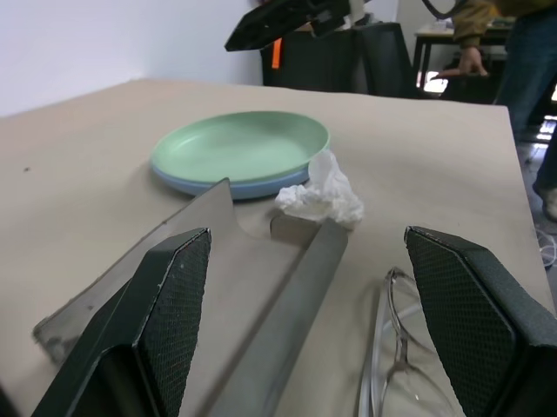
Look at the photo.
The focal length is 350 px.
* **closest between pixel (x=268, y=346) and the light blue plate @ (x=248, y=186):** pixel (x=268, y=346)
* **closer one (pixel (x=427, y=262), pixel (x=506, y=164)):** pixel (x=427, y=262)
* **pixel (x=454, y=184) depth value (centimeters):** 34.4
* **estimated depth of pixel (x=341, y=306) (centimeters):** 21.1
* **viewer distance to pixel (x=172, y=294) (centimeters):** 7.2
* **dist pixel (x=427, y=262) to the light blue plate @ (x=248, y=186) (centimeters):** 23.3
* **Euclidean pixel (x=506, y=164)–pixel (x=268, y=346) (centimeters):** 36.3
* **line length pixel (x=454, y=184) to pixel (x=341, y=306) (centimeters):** 21.1
